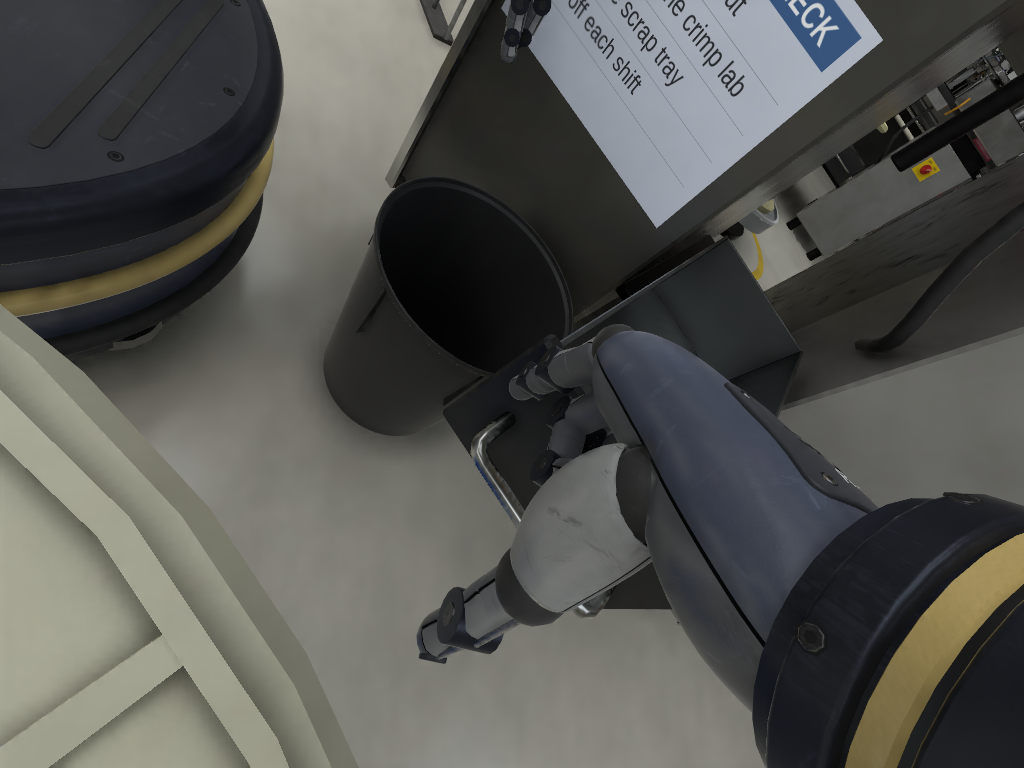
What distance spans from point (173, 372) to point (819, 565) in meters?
0.602

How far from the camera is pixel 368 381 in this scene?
48.6 cm

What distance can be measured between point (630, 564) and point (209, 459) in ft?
1.716

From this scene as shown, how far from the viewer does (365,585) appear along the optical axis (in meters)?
0.517

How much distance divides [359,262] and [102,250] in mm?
389

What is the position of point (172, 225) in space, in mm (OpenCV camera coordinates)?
(-258, -121, 327)

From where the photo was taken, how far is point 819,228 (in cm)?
246.9

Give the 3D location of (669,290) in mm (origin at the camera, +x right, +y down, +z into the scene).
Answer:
(208, -124, 568)

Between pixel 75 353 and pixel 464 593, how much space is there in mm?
484

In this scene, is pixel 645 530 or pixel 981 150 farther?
pixel 981 150

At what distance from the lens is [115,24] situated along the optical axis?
324 millimetres

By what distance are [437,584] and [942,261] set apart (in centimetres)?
86.6

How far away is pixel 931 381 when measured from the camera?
14.92 inches

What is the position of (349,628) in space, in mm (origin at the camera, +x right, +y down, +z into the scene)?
(-185, 279, 490)

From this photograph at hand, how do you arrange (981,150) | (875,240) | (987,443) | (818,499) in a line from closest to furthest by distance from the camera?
(818,499) < (987,443) < (875,240) < (981,150)

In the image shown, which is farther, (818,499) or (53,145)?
(53,145)

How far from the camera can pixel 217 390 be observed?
0.503m

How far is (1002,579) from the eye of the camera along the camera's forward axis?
48mm

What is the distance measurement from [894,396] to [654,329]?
24.0cm

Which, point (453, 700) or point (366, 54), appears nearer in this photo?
point (453, 700)

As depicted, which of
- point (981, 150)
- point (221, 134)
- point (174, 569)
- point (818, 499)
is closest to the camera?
point (174, 569)

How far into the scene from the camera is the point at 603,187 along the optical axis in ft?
1.606

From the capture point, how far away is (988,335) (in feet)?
1.157
